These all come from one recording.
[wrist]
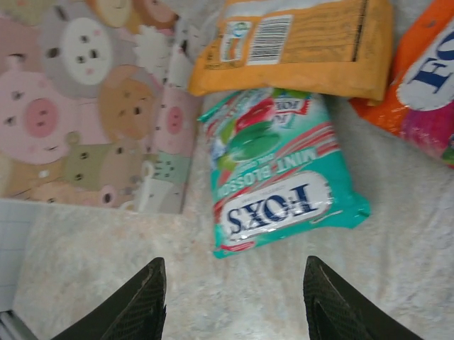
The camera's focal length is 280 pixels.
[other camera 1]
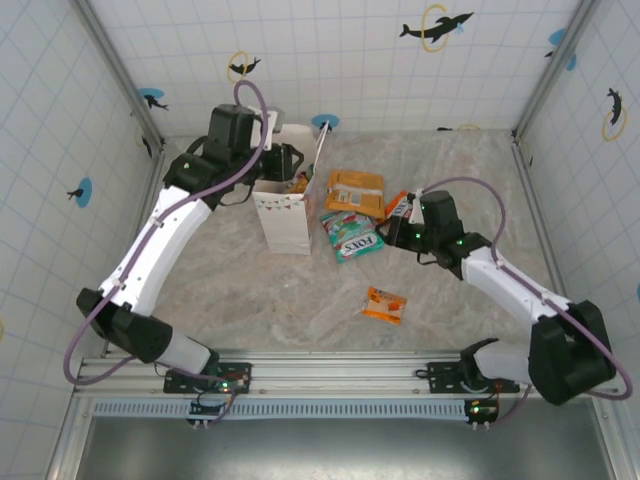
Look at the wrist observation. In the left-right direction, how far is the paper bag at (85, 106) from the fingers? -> Left 12 cm.
